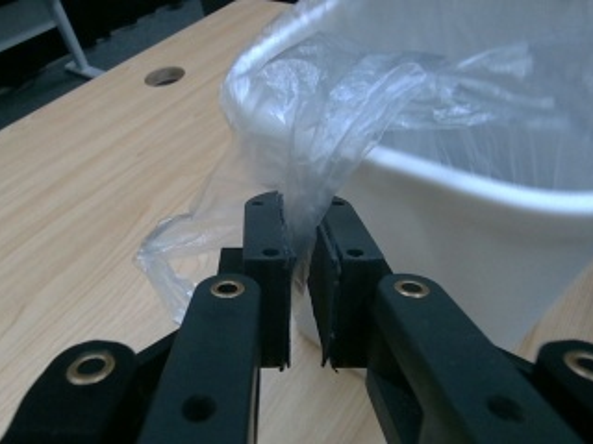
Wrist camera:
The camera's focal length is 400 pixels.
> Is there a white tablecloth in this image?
nope
> does the camera sit more than 6 cm from the bag near (334, 102)
yep
